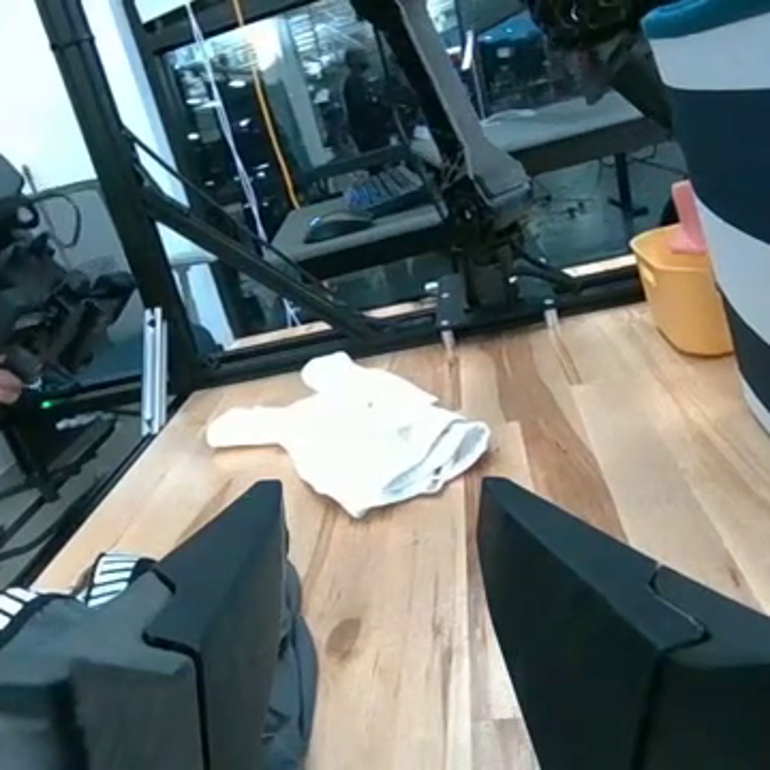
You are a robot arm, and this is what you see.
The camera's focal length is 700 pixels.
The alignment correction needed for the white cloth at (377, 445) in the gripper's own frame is 26 millimetres to the right and 166 millimetres down.
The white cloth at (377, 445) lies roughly 406 millimetres from the fingertips.
